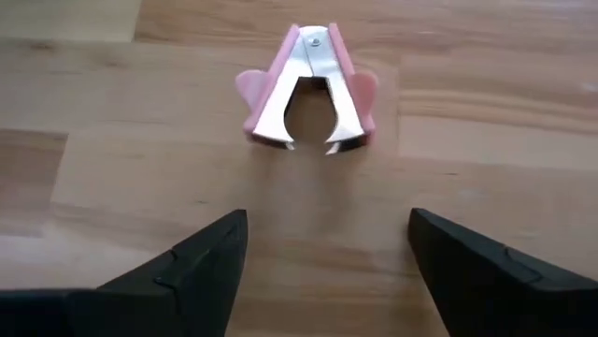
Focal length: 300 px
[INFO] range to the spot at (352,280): 0.110 m
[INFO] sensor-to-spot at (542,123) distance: 0.115 m
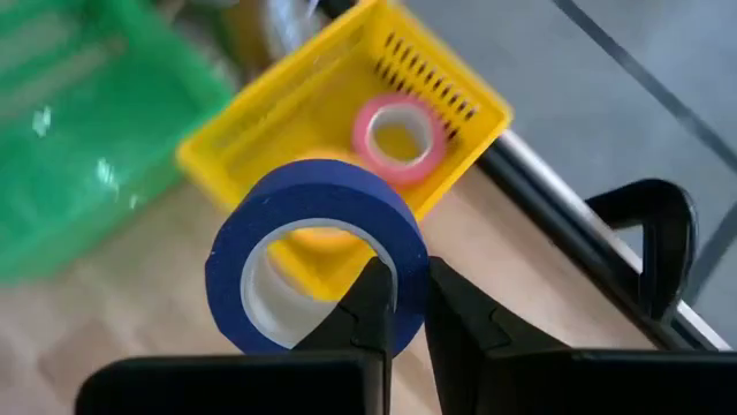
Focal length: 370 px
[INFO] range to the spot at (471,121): 0.231 m
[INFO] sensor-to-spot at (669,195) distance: 0.239 m
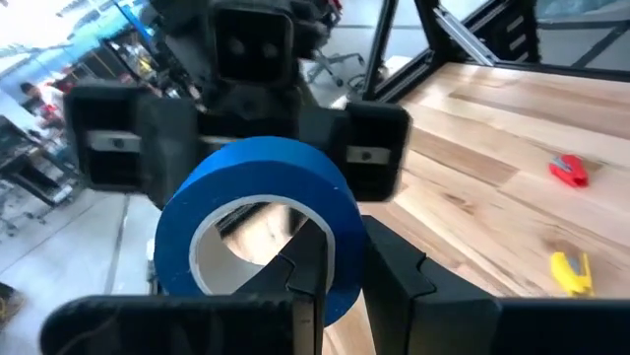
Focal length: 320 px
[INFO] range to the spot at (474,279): 0.339 m
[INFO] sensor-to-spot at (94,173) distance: 0.182 m
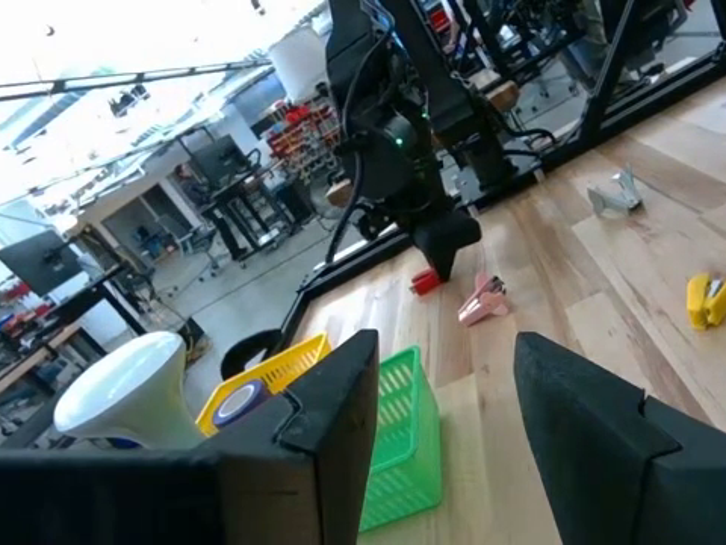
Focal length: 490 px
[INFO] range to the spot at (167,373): 0.357 m
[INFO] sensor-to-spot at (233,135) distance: 4.894 m
